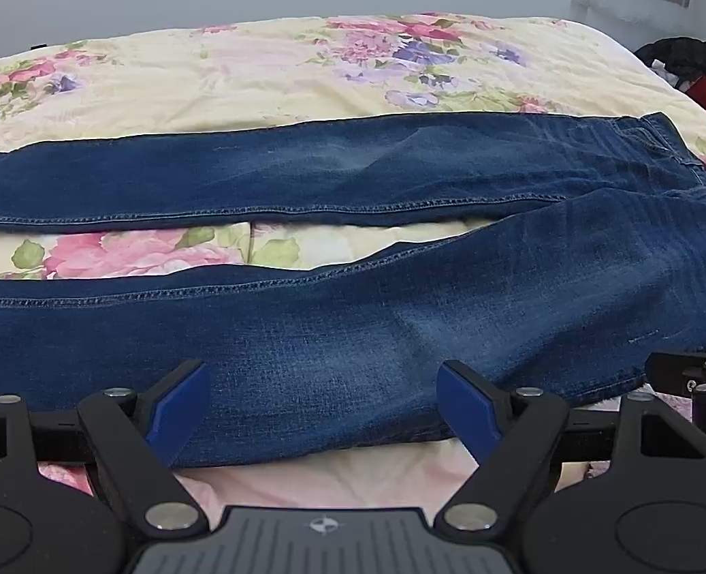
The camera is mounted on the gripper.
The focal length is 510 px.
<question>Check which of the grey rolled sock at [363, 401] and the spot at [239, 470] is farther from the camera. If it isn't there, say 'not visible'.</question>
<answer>not visible</answer>
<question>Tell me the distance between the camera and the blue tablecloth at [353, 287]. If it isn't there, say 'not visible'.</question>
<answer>not visible</answer>
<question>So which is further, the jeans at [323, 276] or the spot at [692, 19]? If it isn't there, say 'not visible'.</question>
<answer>The spot at [692, 19].</answer>
